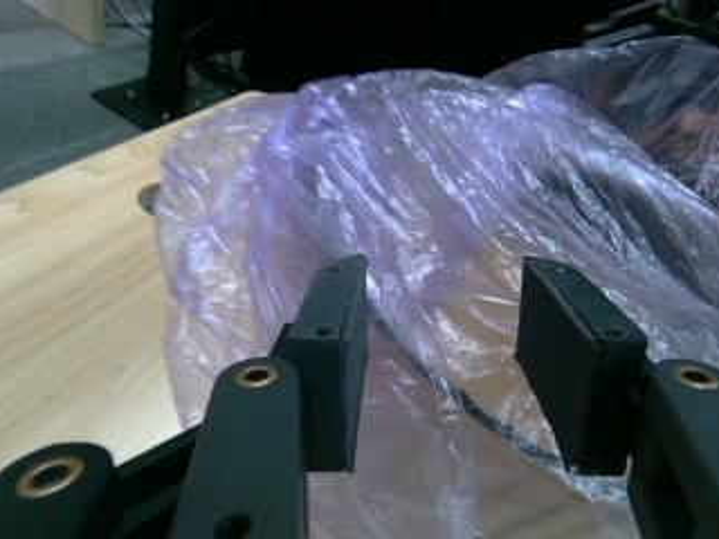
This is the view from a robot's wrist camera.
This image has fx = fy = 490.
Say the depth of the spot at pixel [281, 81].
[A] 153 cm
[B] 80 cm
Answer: [A]
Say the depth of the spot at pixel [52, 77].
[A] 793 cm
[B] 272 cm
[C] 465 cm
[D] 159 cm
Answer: [D]
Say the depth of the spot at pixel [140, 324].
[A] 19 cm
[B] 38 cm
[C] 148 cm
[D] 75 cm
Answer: [B]
